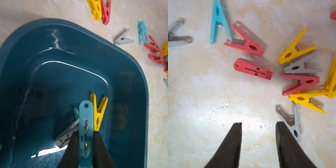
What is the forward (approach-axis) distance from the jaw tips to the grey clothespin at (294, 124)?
5.1 centimetres
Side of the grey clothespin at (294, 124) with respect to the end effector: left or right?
right
